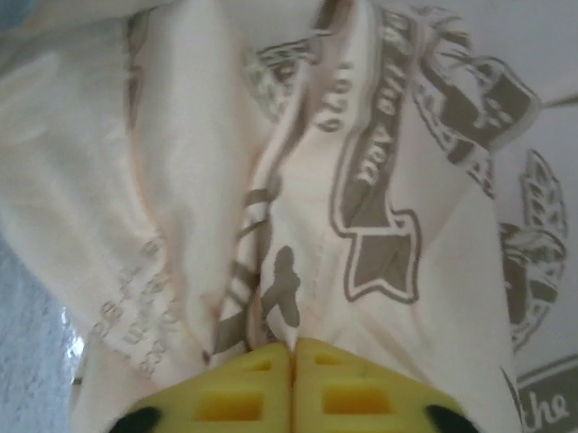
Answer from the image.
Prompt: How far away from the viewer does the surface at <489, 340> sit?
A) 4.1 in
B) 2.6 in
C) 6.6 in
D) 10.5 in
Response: A

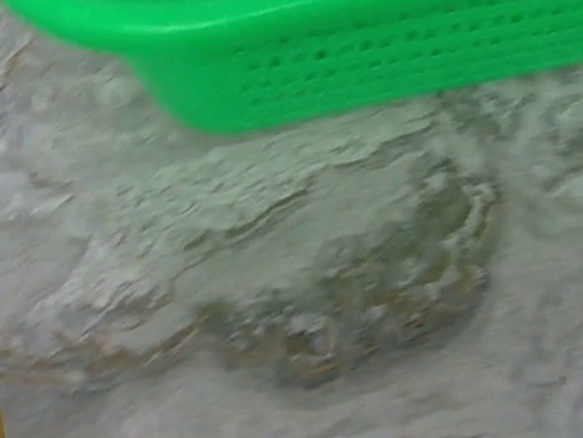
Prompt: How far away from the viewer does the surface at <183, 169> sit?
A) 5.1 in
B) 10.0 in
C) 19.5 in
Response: B

